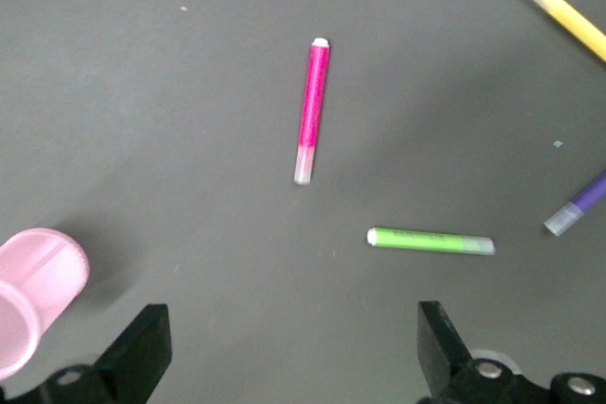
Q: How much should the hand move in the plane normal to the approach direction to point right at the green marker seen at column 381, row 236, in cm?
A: Shift 6.9 centimeters right and 2.8 centimeters down.
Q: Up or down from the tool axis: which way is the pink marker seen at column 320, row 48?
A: Move the gripper up.
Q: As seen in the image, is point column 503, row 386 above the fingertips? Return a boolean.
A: False.
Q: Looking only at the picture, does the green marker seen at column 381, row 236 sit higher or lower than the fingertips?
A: The green marker seen at column 381, row 236 is higher in the picture.
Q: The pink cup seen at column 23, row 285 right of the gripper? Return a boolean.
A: false
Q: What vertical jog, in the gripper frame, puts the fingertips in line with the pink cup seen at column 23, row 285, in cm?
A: Move the gripper 4.3 centimeters down.
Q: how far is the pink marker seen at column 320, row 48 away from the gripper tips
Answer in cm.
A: Close to 27.6 centimeters.
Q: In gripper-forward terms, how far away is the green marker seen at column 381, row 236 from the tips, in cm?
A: 26.3 centimeters more.
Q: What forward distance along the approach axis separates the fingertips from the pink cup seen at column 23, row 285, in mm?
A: I'd say 164 millimeters.
